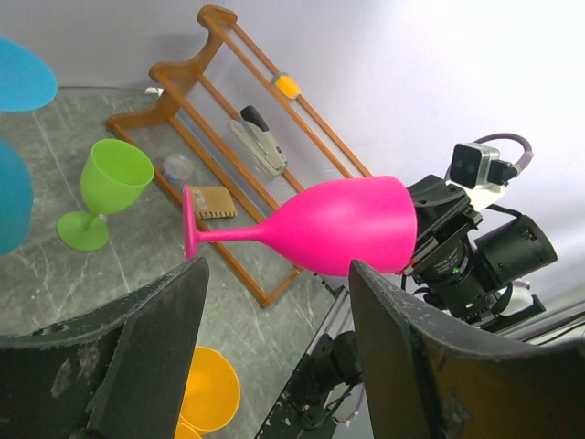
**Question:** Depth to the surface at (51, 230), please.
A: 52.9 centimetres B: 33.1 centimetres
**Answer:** A

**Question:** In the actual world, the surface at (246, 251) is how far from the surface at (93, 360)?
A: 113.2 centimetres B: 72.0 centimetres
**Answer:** B

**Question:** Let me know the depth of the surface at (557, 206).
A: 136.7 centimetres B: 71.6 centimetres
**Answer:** B

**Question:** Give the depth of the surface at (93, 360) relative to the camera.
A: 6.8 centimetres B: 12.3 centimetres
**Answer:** A

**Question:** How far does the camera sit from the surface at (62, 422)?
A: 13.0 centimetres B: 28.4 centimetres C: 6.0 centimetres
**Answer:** C

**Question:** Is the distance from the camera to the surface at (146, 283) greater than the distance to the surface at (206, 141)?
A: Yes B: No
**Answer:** B

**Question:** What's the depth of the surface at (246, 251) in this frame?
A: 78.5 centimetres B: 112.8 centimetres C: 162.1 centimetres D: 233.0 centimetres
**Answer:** A

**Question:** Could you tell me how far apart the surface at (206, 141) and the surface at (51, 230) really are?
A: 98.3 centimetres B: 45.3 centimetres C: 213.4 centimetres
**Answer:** B

